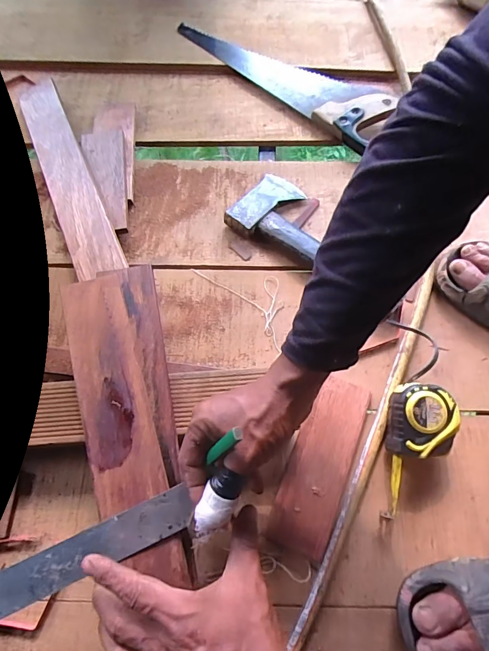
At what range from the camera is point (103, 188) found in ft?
1.87

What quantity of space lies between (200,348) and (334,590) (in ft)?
0.98

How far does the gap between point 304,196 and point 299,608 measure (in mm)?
516

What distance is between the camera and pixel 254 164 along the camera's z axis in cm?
61.2

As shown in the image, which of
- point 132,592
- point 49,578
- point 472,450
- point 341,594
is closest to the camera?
point 132,592

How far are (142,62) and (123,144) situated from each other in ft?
0.74

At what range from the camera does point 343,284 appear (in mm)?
280

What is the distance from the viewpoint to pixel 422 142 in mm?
231

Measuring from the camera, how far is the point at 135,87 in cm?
68.6

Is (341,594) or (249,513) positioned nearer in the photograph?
(249,513)

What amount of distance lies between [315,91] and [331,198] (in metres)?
0.21

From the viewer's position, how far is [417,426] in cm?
40.6

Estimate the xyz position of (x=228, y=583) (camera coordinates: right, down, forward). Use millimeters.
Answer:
(-12, 204, 307)

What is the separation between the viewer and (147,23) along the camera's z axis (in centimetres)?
74.0

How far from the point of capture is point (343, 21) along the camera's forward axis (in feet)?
2.37

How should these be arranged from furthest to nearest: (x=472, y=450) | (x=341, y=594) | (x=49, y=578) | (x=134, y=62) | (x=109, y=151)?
(x=134, y=62), (x=109, y=151), (x=472, y=450), (x=341, y=594), (x=49, y=578)

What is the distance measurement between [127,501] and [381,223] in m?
0.32

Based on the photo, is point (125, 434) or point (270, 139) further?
point (270, 139)

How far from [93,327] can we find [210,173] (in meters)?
0.32

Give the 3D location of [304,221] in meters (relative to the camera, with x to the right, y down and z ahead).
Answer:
(0.088, -0.151, 0.564)

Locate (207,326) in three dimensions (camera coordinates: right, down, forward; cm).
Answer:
(-4.8, 0.1, 50.6)

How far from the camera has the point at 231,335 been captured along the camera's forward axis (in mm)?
501
